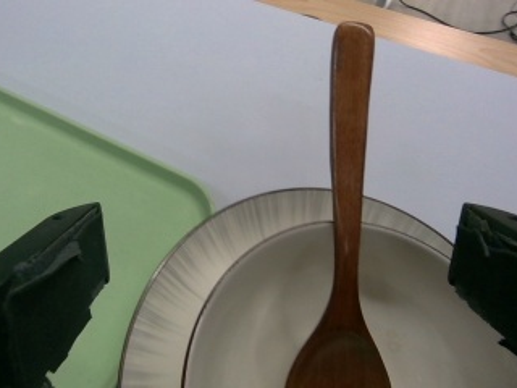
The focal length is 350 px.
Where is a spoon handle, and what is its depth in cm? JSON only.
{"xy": [353, 39], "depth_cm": 13.5}
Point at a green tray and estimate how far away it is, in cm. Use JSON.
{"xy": [5, 165], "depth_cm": 23.7}
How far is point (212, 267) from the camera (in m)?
0.19
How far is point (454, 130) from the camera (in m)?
0.27
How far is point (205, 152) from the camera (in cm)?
25.4
